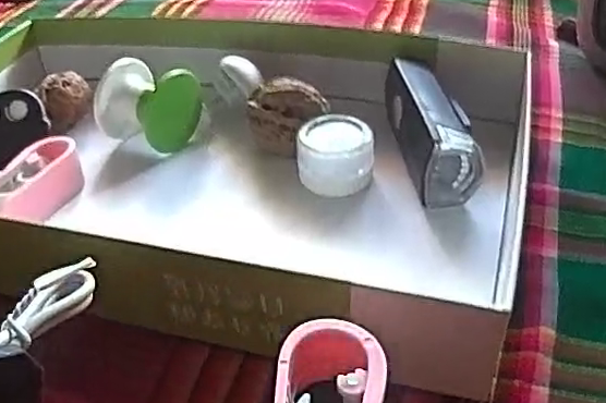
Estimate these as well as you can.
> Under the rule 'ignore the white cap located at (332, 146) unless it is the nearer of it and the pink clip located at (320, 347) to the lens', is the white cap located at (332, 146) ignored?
Yes
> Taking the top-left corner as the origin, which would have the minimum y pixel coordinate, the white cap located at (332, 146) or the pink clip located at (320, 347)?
The white cap
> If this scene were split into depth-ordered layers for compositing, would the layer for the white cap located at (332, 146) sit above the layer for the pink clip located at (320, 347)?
No
